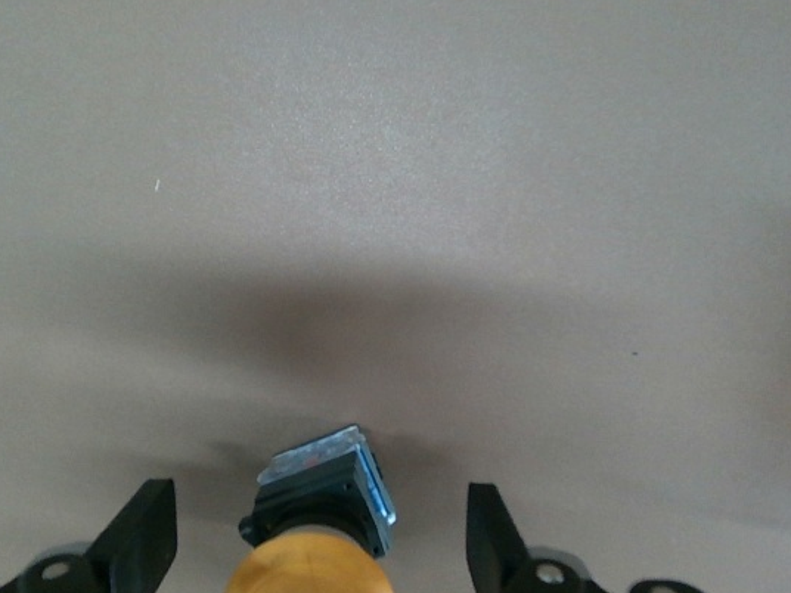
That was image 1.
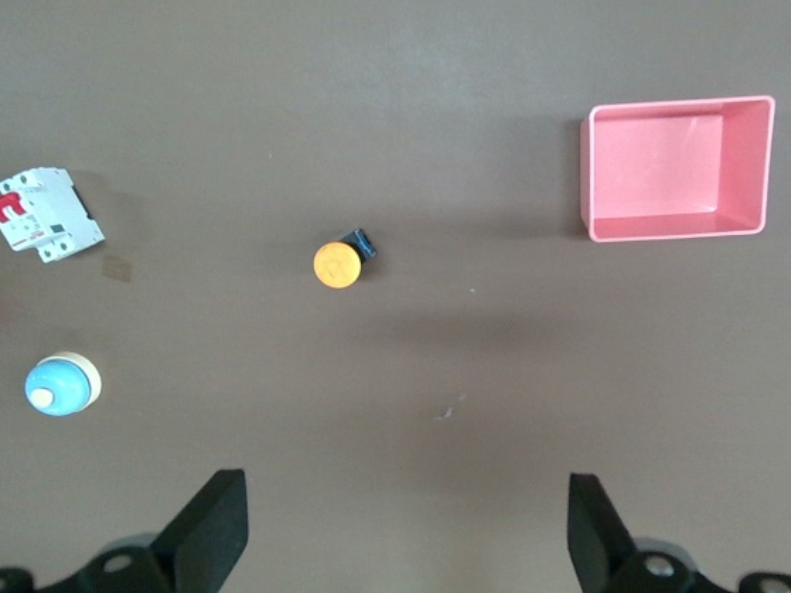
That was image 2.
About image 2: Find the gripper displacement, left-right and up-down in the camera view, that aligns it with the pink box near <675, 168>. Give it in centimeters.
About 22.4 centimeters right and 13.1 centimeters up.

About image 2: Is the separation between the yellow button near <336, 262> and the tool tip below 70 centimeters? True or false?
true

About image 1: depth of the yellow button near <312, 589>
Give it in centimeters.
About 11.7 centimeters.

